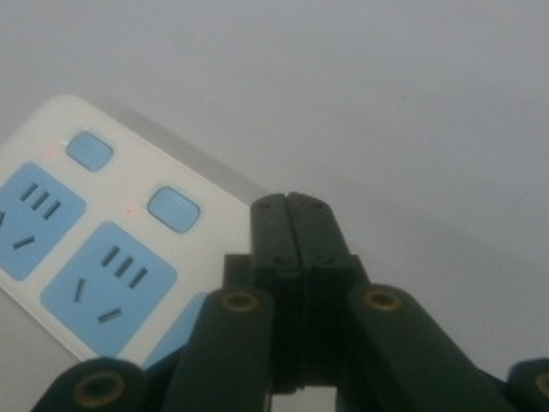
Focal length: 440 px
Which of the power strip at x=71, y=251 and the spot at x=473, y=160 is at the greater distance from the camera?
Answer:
the spot at x=473, y=160
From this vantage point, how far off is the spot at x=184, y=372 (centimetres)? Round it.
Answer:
6 cm
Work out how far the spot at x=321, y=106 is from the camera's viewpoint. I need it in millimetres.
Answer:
197 mm
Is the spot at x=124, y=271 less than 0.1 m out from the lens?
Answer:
no
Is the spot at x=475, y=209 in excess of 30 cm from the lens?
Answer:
no
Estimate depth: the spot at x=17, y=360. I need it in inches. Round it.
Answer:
6 in
